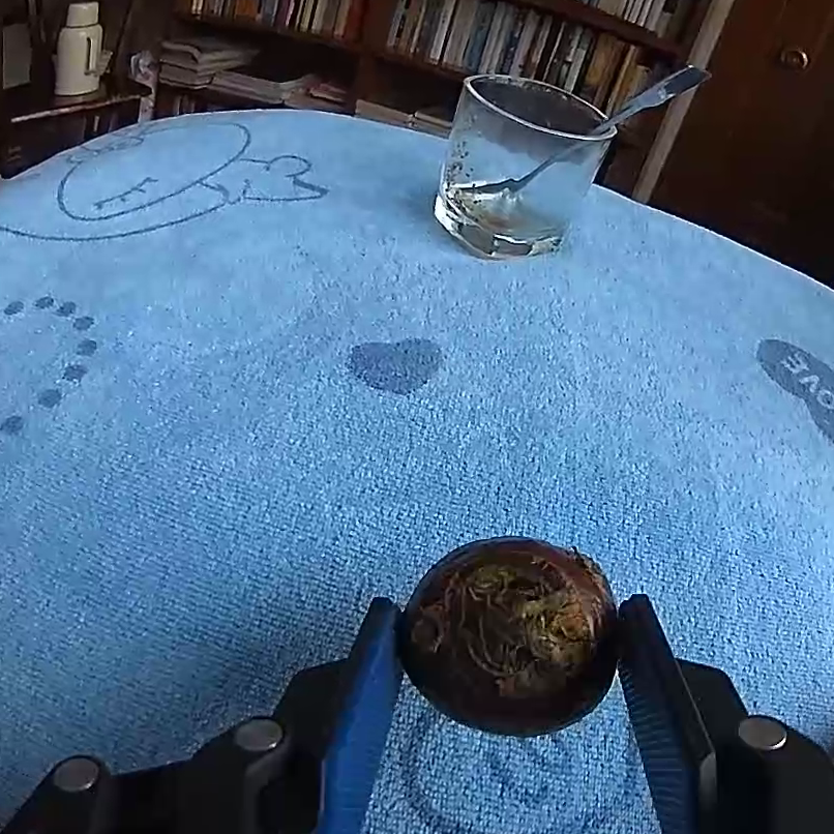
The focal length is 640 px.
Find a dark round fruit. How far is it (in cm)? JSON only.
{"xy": [507, 628], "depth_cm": 10.8}
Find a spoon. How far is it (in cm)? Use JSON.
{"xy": [685, 78], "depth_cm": 21.5}
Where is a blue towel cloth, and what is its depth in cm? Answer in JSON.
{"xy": [105, 465], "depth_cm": 15.0}
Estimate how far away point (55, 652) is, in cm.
11.3
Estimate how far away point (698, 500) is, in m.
0.212
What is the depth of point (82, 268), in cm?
19.5
